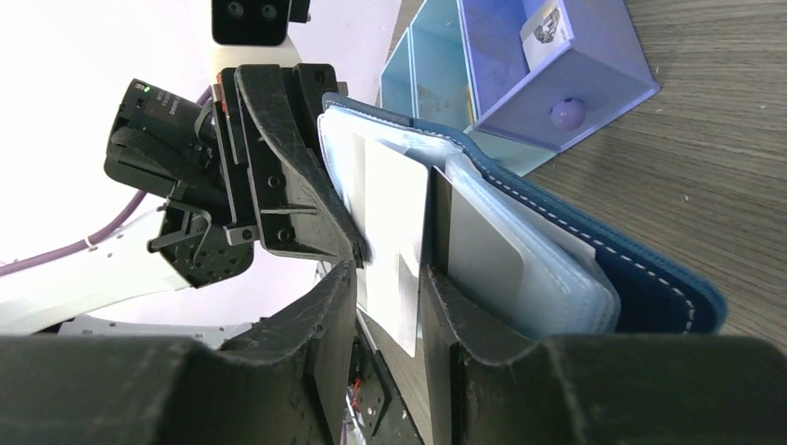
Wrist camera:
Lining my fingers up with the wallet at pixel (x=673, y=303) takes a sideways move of 2.4 inches right.
